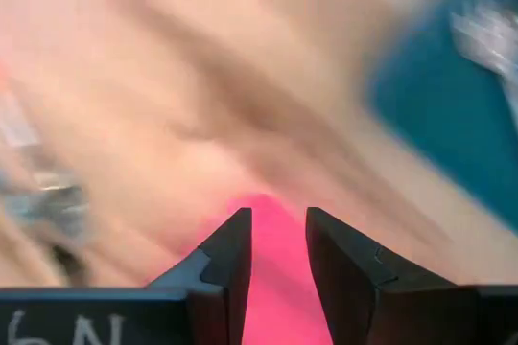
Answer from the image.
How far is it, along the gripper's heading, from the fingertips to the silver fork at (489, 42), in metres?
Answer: Around 0.106 metres to go.
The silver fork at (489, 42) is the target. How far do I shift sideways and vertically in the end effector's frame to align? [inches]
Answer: Go 5.1 inches to the right and 2.5 inches up.
